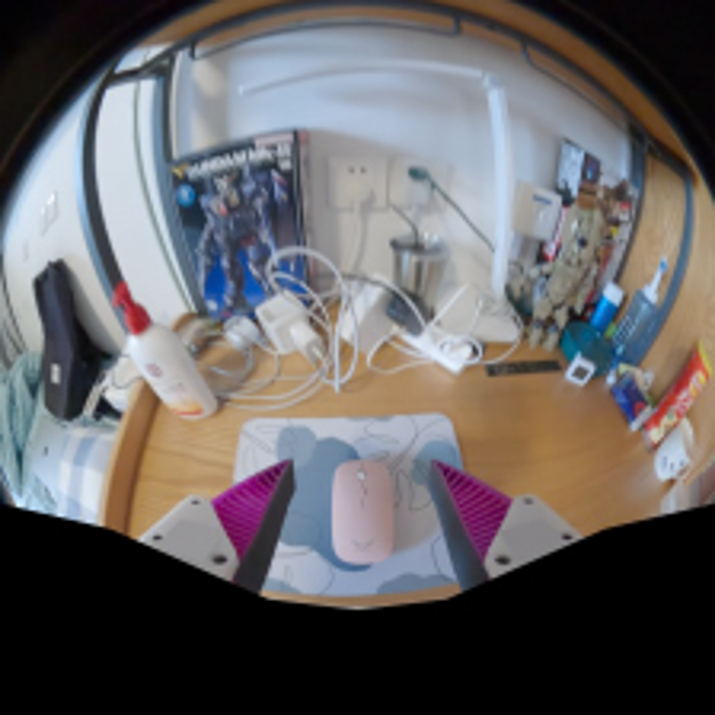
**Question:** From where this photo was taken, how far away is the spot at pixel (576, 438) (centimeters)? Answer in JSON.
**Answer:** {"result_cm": 33.4}

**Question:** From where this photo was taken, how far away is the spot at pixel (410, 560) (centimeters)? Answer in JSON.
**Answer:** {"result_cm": 24.7}

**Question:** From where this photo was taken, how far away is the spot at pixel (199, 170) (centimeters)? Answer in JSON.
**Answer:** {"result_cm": 29.1}

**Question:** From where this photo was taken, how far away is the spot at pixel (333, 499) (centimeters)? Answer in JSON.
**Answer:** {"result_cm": 26.8}

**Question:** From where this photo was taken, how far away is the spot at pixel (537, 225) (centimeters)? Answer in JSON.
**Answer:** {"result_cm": 39.1}

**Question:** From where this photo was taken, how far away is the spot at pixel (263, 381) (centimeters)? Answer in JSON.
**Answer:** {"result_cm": 42.5}

